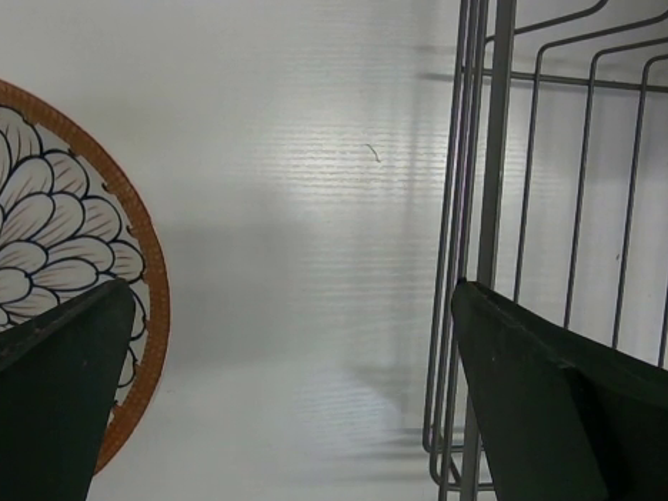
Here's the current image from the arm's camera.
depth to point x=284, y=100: 27.1 cm.
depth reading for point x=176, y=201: 26.8 cm.
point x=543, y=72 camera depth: 29.3 cm.
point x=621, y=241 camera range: 31.8 cm.
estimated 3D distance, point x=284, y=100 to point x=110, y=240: 10.5 cm.
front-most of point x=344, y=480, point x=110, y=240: Point x=110, y=240.
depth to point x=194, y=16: 25.6 cm.
